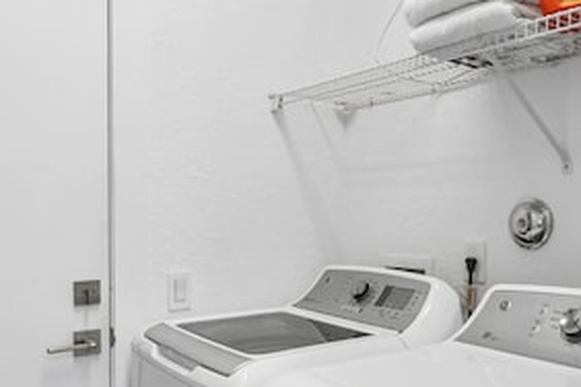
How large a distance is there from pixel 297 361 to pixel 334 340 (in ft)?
0.86

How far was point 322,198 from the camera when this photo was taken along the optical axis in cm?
229

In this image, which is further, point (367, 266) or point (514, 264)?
point (367, 266)

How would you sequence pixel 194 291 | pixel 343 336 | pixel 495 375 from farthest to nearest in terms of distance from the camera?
1. pixel 194 291
2. pixel 343 336
3. pixel 495 375

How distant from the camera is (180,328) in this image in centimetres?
177

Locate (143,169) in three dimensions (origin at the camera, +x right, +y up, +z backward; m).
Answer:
(-0.43, 0.07, -1.96)

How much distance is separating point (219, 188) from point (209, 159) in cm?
10

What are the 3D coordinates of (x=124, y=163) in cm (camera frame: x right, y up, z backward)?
(-47, 9, -192)

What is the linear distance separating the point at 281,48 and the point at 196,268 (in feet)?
2.71

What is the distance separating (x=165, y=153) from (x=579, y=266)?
1.27 metres

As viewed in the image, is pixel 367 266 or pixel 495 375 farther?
pixel 367 266

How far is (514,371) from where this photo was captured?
1177 millimetres

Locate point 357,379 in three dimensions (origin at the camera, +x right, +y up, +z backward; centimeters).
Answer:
(13, -35, -114)

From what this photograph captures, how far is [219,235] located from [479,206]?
851 mm

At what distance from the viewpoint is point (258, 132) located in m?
2.17

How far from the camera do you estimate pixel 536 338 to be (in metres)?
1.29

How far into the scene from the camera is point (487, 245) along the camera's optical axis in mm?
1748

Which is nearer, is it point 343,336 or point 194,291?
point 343,336

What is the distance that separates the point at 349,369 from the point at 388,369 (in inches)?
3.1

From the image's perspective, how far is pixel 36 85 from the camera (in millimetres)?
1824

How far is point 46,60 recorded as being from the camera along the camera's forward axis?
1840mm

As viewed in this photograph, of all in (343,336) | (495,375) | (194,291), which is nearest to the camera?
(495,375)

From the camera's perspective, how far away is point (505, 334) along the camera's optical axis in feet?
4.47
